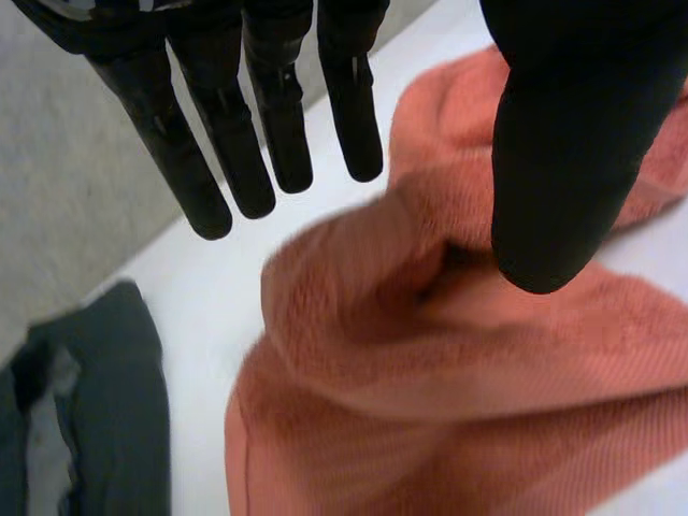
Could you tell me how far apart the point at (166, 472) and the dark garment near (97, 409) really are? A rough figure will do. Reply in plain English.
Answer:
The distance is about 0.11 m.
Could you estimate how far the point at (166, 472) is from the camera? A rough figure will do. Reply in plain English.
Answer:
Around 0.24 m.
At what distance from the camera does the dark garment near (97, 409) appear? A rough figure will do. Reply in plain English.
Answer:
0.31 m.
In terms of distance to the camera, which is greater: the point at (170, 302) or the point at (79, 245)? Reply in plain English.
Answer:
The point at (79, 245) is more distant.
1 m: is the point at (47, 209) farther than that from the camera?
Answer:
no
What's the 3D distance the point at (79, 245) to the point at (47, 209)? A rough figure will do. Reply in plain English.
Answer:
The distance is about 0.06 m.
Is it the case that the point at (160, 375) lies farther from the camera than the point at (16, 275)?
Answer:
no
